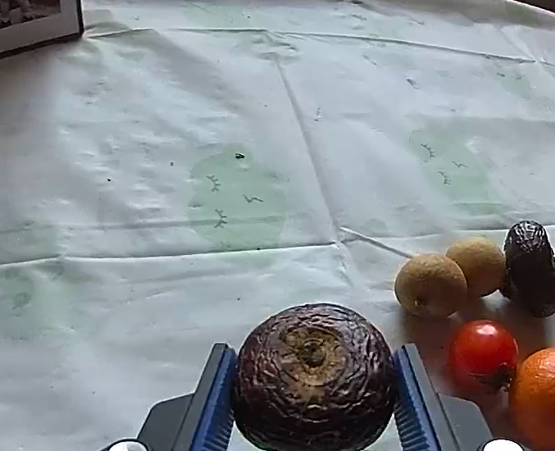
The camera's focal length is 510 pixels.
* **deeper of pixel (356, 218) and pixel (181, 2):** pixel (181, 2)
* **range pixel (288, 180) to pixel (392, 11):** 251 millimetres
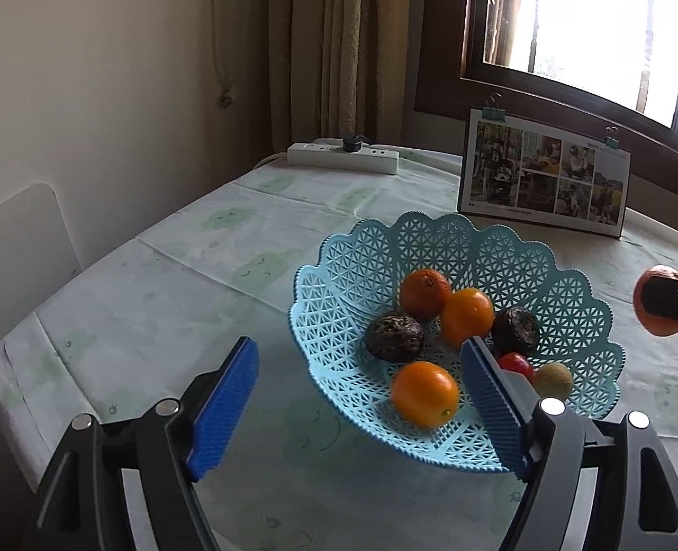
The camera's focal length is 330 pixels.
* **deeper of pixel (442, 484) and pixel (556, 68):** pixel (556, 68)
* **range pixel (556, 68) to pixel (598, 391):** 1049 millimetres
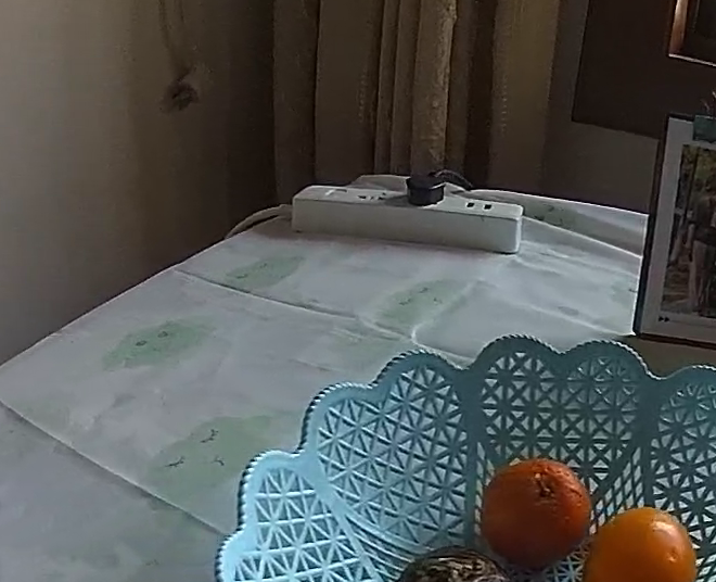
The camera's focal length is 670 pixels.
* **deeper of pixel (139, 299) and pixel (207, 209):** pixel (207, 209)
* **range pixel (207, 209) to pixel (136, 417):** 610 millimetres
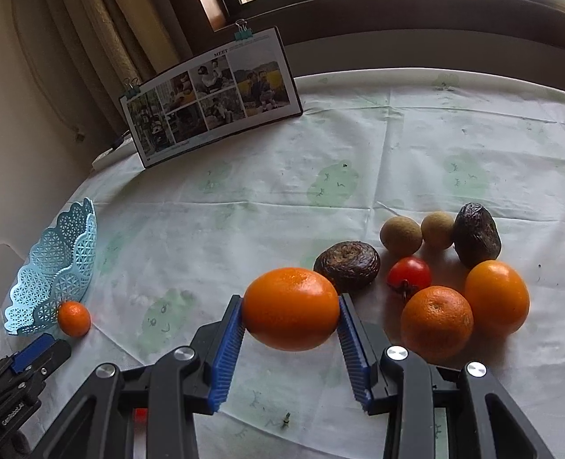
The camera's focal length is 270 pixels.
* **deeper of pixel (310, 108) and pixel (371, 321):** pixel (310, 108)
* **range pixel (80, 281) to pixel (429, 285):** 328 millimetres
